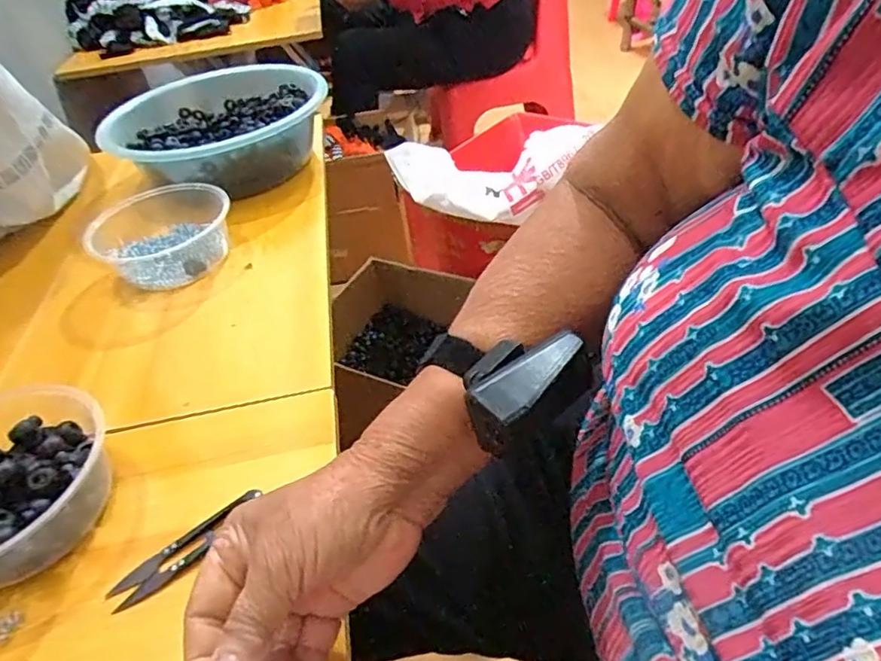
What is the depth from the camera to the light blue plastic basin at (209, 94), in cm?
75.4
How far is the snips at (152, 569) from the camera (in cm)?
36.8
